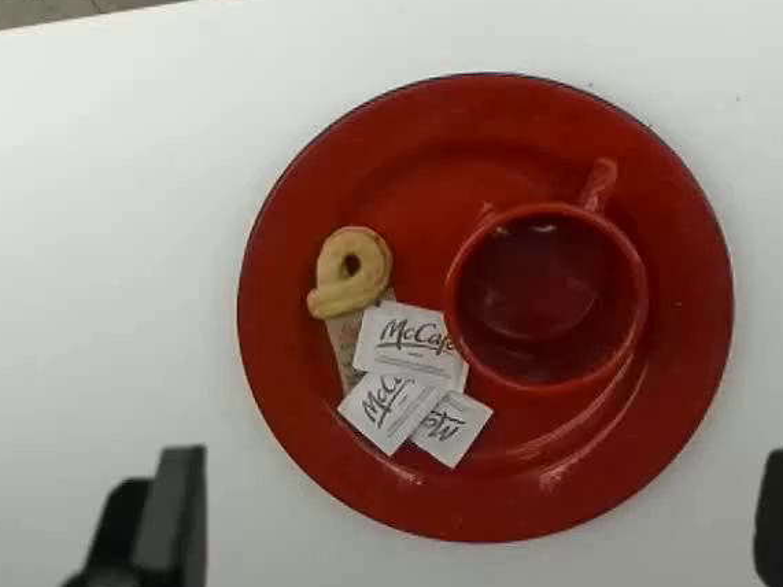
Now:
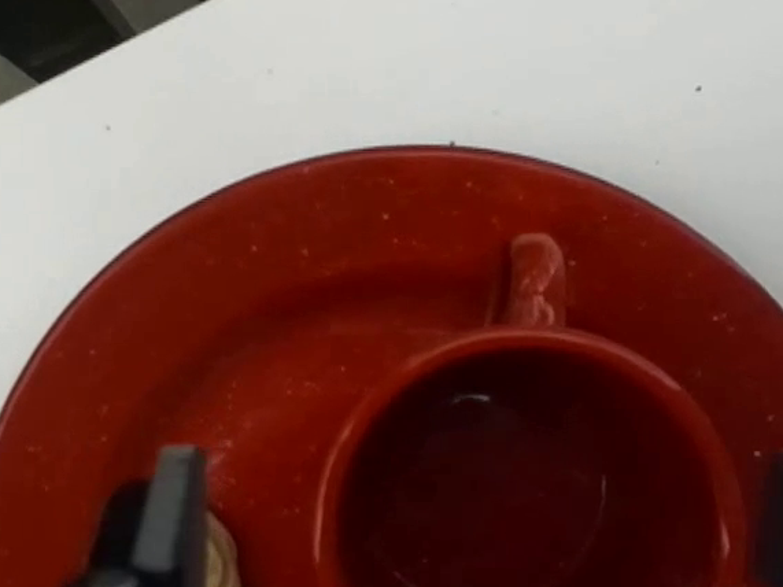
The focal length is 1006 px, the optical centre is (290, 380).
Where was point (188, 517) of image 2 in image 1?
on the gripper
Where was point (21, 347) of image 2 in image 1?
[309, 121]
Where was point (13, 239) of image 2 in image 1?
[324, 58]
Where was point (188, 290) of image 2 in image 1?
[415, 123]
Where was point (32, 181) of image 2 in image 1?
[345, 28]
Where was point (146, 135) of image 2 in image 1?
[418, 22]
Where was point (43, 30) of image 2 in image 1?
out of view
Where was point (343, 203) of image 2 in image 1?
[515, 104]
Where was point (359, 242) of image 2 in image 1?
[516, 126]
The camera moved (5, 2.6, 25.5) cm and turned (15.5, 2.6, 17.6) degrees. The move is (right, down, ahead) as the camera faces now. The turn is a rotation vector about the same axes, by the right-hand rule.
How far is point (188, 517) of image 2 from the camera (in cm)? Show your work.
Same point in image 1: it moves with the camera, so can't triangulate
Depth by eye ≈ 13.3 cm
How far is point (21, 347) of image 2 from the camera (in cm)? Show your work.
Same point in image 1: (309, 121)
Lens distortion: small
With the camera's turn undone = (309, 121) rotated by (-15.5, -2.6, -17.6) degrees = (228, 407)
Parallax in x = 228 - 21 = 207 px
Pixels from centre = 228 - 290 = -62 px
Depth = (focal length × move right - pixels from centre × move ahead) / parallax = (1006 × 5 - (-62) × 25.5) / 207 = (5030 - (-1581)) / 207 = 6611 / 207 = 31.9 cm
